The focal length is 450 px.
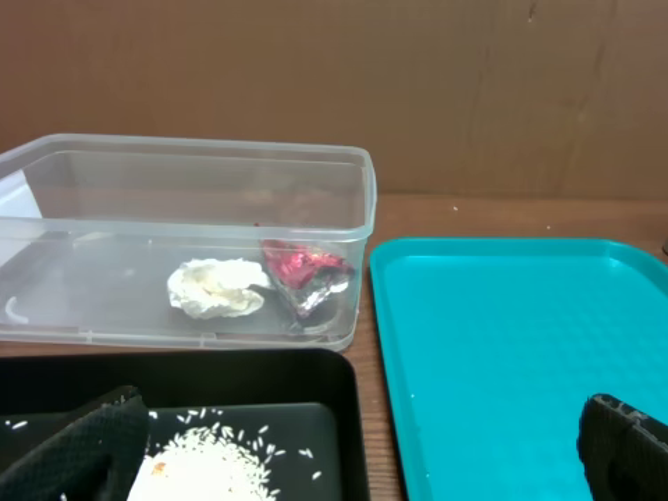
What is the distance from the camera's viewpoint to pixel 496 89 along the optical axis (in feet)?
1.78

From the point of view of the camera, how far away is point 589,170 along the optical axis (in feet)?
1.96

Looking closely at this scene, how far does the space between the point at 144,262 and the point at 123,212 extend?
8.48 inches

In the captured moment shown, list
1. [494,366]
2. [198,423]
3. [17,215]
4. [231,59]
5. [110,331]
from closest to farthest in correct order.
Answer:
[198,423] < [494,366] < [110,331] < [17,215] < [231,59]

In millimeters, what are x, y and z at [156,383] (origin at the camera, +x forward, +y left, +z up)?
(290, 110, -83)

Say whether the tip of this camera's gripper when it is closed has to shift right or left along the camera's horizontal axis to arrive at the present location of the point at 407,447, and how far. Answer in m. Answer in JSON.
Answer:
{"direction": "right", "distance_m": 0.037}

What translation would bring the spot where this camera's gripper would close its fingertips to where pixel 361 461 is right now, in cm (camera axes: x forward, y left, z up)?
(13.7, -0.8, -7.5)

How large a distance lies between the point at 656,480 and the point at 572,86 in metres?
0.58

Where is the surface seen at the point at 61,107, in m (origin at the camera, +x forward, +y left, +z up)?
(0.557, 0.322, 0.169)

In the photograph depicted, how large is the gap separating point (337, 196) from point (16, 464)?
0.40 metres

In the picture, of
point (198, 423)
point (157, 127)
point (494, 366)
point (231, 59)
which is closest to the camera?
point (198, 423)

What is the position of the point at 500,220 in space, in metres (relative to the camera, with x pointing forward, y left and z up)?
(0.547, -0.206, 0.037)

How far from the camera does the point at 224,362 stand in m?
0.29

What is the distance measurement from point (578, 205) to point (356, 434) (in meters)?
0.50

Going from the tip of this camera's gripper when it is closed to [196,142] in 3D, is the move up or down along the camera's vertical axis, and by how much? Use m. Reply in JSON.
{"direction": "up", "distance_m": 0.139}

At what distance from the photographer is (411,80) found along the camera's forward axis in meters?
0.54

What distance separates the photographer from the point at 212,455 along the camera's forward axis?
26.6 centimetres

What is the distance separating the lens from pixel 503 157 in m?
0.59

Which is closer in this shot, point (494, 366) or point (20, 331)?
point (494, 366)

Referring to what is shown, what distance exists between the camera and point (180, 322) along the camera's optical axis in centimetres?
34.6

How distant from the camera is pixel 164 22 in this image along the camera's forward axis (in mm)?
509

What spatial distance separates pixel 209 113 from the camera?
56.0 cm

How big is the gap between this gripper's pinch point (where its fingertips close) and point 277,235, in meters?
0.20

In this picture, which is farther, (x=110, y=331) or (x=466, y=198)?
(x=466, y=198)

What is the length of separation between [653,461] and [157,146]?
46.9cm

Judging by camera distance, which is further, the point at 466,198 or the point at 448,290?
the point at 466,198

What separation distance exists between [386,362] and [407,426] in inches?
2.00
